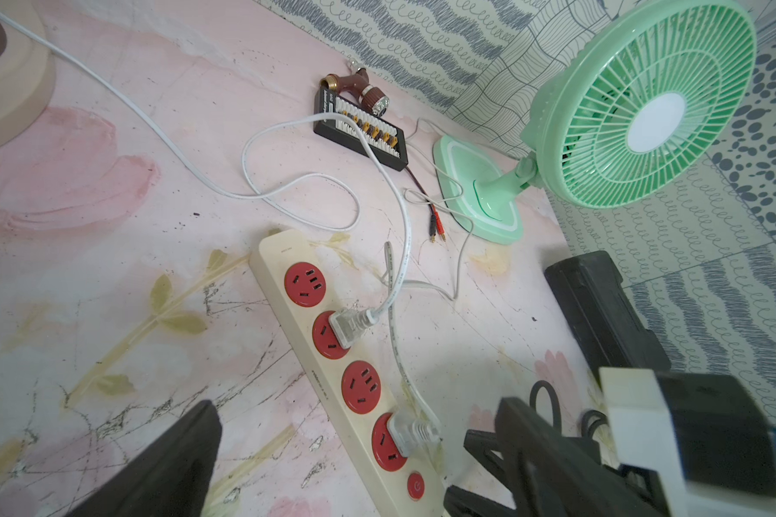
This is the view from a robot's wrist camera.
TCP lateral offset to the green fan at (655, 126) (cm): right by 33.6
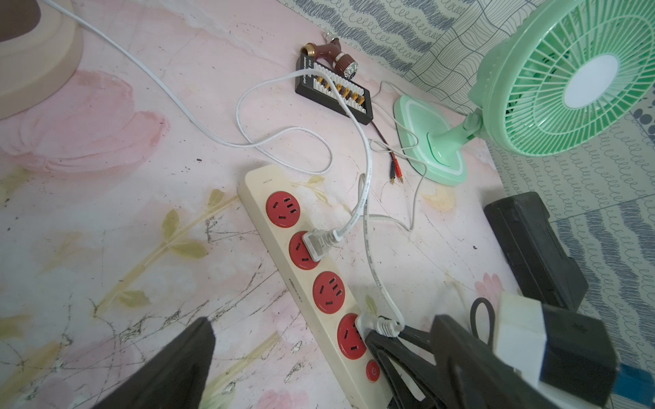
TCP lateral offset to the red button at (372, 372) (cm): right by 4.7
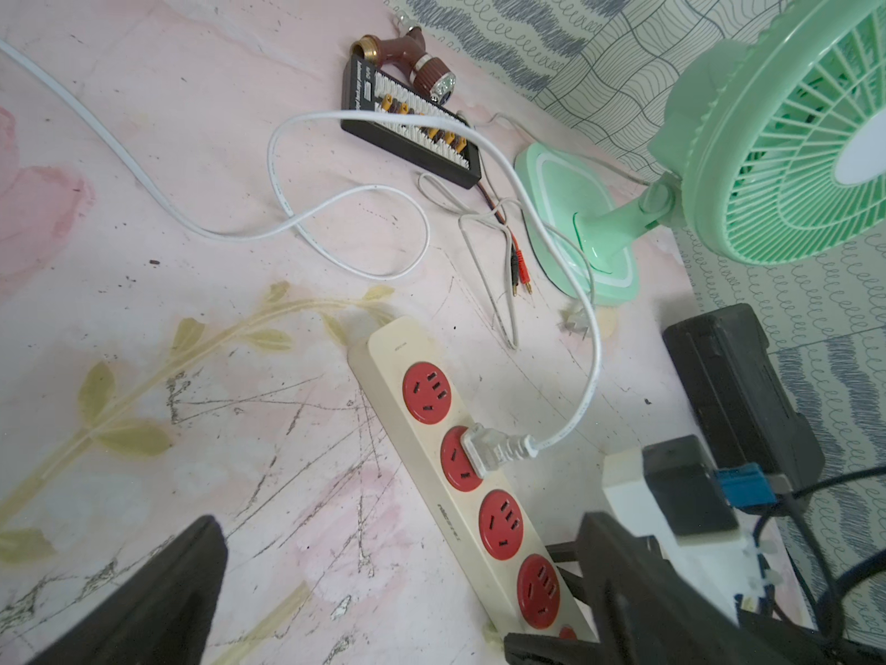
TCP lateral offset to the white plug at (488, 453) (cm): right by 5.3
